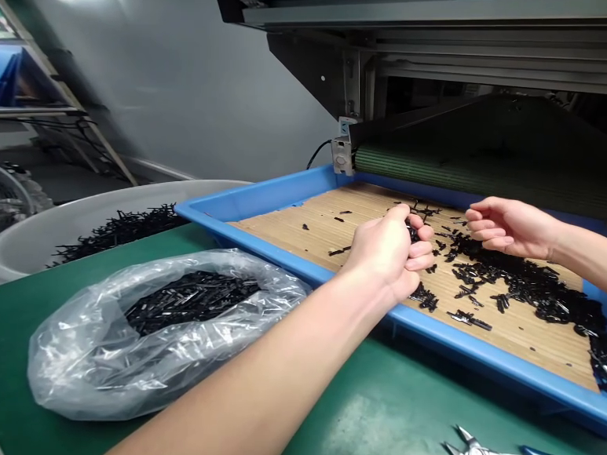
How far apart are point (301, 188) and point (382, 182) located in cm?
19.0

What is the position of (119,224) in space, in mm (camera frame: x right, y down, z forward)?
(-477, -17, 947)

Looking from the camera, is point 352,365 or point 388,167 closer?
point 352,365

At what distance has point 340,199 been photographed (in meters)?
0.520

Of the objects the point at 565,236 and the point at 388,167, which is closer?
the point at 565,236

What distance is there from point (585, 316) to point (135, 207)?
3.624 ft

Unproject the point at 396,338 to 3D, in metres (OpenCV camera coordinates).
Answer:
(0.086, 0.144, 0.237)

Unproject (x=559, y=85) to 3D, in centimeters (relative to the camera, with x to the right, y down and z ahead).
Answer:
(43.6, -34.0, 30.4)

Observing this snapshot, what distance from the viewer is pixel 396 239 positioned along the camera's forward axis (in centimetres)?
19.3

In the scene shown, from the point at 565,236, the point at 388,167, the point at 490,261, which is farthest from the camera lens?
the point at 388,167

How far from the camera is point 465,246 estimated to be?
335 millimetres

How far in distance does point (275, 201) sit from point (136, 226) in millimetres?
561

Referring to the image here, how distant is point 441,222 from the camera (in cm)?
40.4

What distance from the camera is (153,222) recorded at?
92.4 cm

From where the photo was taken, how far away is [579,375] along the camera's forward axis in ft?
0.518

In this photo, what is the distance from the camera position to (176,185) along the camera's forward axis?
3.766ft

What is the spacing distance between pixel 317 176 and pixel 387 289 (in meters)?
0.410

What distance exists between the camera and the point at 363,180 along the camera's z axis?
1.938 feet

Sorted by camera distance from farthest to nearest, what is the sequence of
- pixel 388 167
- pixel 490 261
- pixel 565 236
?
pixel 388 167
pixel 490 261
pixel 565 236

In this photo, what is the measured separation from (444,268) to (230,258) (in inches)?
10.03

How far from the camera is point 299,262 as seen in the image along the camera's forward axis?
274mm

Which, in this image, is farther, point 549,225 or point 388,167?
point 388,167

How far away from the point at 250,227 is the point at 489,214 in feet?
1.153
